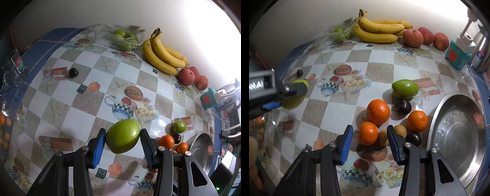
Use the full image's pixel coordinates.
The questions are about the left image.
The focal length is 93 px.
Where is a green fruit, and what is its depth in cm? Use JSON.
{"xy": [123, 135], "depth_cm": 9.6}
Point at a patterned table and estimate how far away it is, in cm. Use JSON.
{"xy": [84, 114], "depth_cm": 19.6}
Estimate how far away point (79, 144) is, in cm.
17.1
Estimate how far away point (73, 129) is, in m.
0.18
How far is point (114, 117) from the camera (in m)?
0.21
